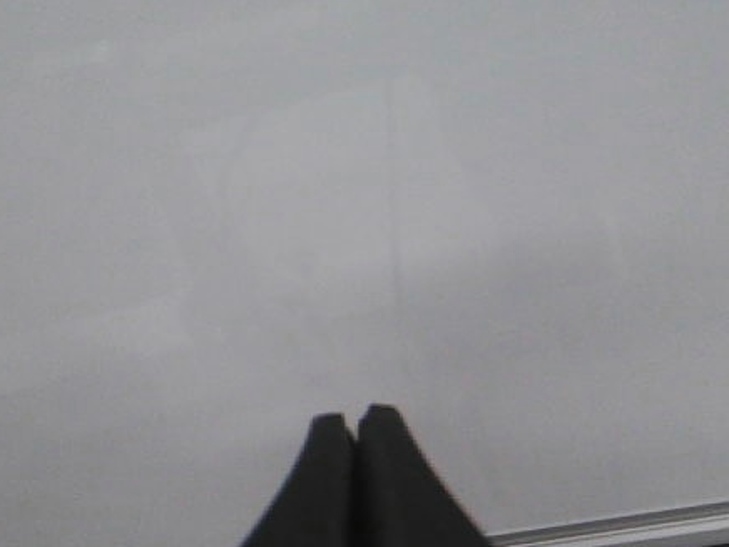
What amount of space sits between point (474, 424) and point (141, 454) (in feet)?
0.429

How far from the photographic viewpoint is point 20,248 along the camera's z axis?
0.926 ft

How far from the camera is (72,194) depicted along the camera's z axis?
27.5cm

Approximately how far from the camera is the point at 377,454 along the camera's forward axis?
9.8 cm

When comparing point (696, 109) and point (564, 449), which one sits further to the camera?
point (564, 449)

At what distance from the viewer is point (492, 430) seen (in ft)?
1.023

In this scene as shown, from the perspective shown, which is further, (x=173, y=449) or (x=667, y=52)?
(x=173, y=449)

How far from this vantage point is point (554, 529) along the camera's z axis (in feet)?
1.070

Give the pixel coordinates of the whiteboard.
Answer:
(355, 114)

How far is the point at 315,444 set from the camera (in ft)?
0.335

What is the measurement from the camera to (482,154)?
0.263 m

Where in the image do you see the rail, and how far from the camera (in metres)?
(691, 526), 0.308 metres

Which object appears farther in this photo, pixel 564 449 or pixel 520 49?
pixel 564 449

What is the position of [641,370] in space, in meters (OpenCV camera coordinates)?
(0.099, 0.035, 0.296)

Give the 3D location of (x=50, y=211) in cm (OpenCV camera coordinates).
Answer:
(-10.6, -2.1, 27.7)

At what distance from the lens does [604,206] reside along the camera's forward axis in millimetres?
269

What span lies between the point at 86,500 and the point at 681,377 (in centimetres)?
23.9

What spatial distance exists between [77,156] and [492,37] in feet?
0.457

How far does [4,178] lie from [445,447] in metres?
0.186
